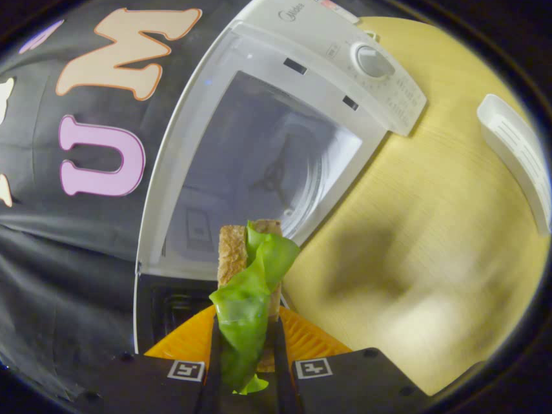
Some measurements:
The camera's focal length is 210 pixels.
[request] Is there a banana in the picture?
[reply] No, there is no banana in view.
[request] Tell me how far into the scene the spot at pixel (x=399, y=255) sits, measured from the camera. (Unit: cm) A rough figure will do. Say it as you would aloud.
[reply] Twenty-one centimetres.
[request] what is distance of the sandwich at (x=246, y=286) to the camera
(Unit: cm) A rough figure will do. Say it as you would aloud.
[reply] Nine centimetres.
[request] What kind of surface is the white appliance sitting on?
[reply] It is on a pale yellow, wood-like tabletop.
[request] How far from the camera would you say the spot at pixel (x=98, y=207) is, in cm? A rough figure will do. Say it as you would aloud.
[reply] Fifty-one centimetres.
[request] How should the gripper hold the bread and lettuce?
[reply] Gently, without squashing it.
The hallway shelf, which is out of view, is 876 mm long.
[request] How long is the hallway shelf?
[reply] 876 mm
